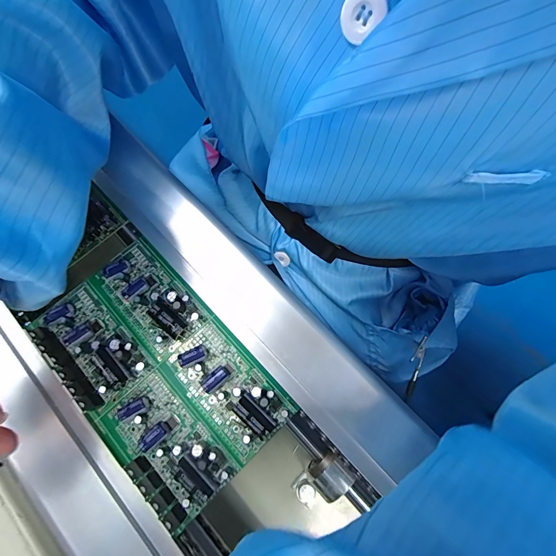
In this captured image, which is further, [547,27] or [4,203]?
[4,203]

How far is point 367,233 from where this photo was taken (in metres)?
0.271

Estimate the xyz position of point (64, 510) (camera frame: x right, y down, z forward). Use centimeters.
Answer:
(-12.4, 13.5, 19.5)

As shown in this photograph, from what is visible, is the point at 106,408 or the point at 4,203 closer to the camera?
the point at 4,203

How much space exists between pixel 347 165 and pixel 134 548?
269mm

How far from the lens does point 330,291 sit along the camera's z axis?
35.0 centimetres

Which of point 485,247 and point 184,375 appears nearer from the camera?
point 485,247

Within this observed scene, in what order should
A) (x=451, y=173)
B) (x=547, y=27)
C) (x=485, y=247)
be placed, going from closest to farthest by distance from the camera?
(x=547, y=27), (x=451, y=173), (x=485, y=247)

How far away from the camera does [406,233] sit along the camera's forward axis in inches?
9.45

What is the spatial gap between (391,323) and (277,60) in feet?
1.032

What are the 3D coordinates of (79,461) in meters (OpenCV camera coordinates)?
(-0.125, 0.115, 0.212)

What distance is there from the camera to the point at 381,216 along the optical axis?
0.822 ft

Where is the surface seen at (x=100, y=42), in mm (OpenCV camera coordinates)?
(-103, -135, 194)

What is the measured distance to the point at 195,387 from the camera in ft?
0.707

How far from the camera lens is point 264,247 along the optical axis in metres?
0.370

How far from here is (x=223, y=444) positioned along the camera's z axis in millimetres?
205

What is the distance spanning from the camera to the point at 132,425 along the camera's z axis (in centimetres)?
20.8

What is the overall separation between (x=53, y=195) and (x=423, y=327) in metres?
0.359

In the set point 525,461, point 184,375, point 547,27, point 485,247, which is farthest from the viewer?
point 184,375

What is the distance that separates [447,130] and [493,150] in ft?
0.076

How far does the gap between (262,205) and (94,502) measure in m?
0.277

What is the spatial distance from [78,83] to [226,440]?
0.762ft

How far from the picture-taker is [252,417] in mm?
197
